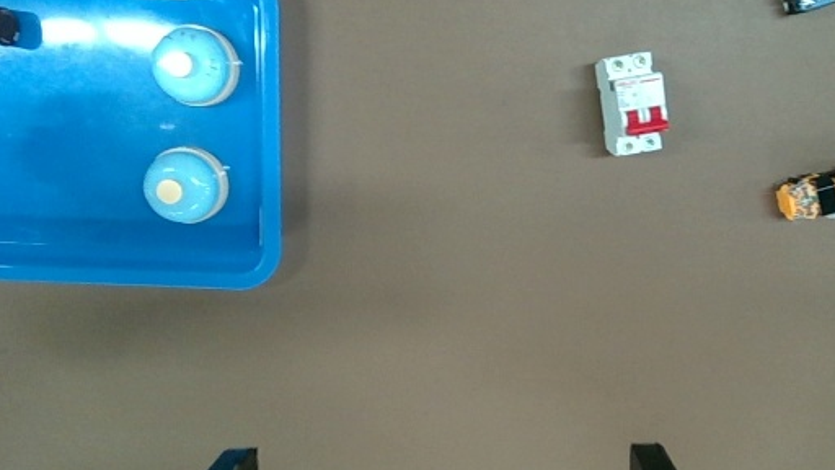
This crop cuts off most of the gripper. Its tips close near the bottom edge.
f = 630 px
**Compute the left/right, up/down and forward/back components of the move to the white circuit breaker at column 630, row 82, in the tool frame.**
12.1 cm to the right, 13.2 cm up, 32.4 cm forward

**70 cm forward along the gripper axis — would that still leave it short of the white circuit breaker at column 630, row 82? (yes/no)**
No

